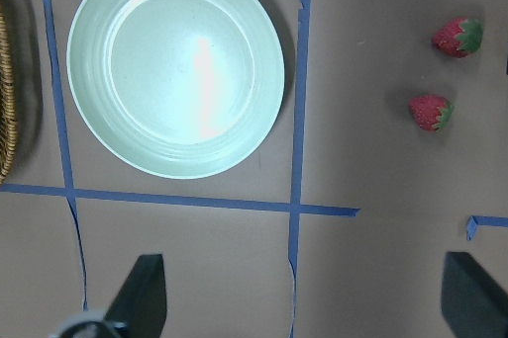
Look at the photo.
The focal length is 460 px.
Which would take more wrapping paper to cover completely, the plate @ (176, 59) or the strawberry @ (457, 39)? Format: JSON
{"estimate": "the plate"}
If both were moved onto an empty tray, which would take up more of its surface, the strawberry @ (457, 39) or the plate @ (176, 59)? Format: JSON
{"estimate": "the plate"}
